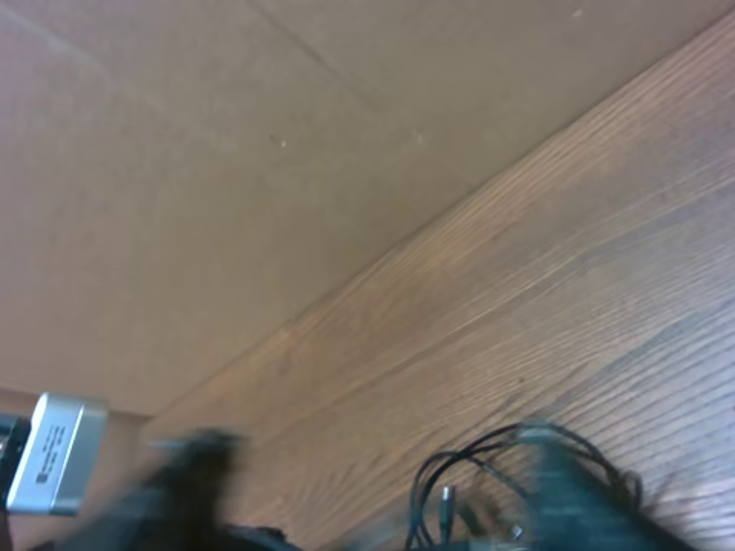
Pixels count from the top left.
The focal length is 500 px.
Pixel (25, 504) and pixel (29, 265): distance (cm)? The Euclidean distance from pixel (25, 504) to pixel (29, 265) measures 55 cm.
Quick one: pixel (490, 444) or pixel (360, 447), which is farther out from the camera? When pixel (360, 447) and pixel (490, 444) are compared by camera distance, the farther is pixel (360, 447).
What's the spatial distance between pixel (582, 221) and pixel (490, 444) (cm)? The 3D distance between pixel (582, 221) and pixel (490, 444) comes to 24 cm.
